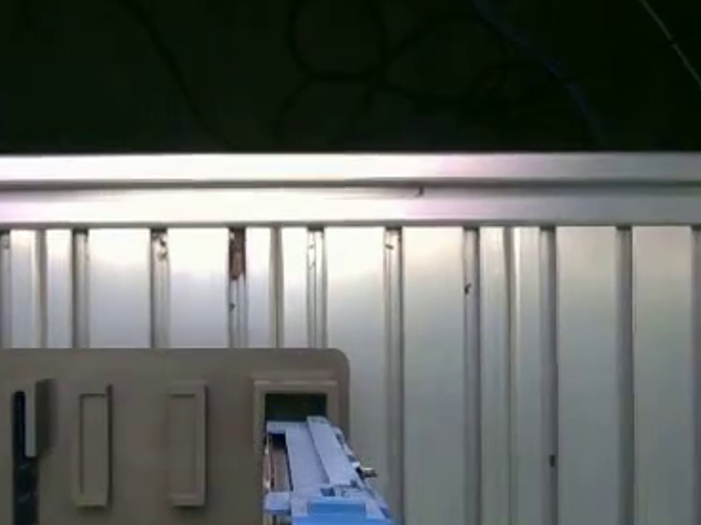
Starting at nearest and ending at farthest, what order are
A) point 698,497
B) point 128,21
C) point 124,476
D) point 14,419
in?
point 14,419 → point 124,476 → point 698,497 → point 128,21

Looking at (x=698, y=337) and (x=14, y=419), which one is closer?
(x=14, y=419)

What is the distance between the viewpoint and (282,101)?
1.23 meters

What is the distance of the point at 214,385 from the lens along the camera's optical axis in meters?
0.37

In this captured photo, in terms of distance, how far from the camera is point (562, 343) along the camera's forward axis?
398mm

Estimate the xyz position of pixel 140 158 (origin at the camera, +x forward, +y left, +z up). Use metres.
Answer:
(0.380, 0.107, 0.053)

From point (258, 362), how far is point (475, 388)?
0.11 m

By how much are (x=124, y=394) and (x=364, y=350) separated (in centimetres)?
12.2

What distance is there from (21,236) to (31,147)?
89.5cm

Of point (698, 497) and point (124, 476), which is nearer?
point (124, 476)

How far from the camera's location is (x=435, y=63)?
125.4cm

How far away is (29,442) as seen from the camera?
13.18 inches

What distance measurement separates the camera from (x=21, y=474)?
337 millimetres

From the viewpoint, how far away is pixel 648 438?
398mm

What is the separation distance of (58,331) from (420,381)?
18.5 centimetres

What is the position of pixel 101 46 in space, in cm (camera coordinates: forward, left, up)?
(120.0, 39.8, 34.6)

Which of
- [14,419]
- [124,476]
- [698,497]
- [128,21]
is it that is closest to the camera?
[14,419]

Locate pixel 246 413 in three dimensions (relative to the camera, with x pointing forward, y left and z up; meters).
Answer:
(0.367, 0.051, -0.075)

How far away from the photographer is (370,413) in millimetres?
384

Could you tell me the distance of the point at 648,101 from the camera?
1290 millimetres

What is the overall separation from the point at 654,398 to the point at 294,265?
198 mm

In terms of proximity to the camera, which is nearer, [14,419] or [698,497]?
[14,419]

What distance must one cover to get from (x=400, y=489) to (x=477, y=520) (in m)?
0.04
